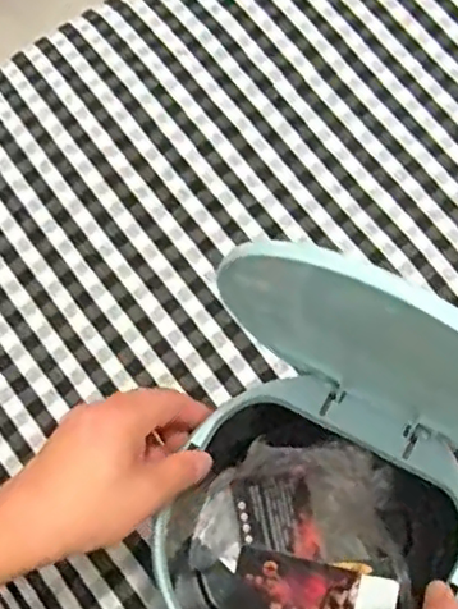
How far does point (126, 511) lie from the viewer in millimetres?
395

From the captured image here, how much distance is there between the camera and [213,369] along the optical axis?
564mm

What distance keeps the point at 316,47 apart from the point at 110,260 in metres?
0.25

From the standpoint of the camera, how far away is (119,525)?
395mm

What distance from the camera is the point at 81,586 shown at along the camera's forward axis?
523 mm

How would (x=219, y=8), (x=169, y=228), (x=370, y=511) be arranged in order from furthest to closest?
(x=219, y=8) > (x=169, y=228) > (x=370, y=511)

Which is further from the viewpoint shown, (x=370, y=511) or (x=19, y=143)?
(x=19, y=143)

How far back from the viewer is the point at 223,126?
62.9cm

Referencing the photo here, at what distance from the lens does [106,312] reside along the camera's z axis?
588mm

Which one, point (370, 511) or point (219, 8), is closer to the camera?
point (370, 511)

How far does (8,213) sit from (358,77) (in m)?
0.30

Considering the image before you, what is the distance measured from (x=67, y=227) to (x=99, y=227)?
0.083 ft

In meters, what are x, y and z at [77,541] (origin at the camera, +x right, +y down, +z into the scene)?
(-0.075, 0.120, 0.386)

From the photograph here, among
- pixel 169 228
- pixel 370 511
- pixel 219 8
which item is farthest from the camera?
pixel 219 8

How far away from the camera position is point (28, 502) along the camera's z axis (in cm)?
38.3

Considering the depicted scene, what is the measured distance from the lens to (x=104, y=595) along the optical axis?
20.38 inches

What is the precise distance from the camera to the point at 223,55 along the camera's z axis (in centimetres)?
65.5

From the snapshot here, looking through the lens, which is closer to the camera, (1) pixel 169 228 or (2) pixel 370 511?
(2) pixel 370 511

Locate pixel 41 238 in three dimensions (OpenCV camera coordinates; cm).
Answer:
(-14.1, -4.8, 61.6)

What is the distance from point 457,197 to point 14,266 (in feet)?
1.14

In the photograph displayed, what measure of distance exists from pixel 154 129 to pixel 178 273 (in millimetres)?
123

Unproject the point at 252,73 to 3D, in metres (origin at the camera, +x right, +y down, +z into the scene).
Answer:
(0.023, -0.189, 0.648)

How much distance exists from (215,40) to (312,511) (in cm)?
40.1
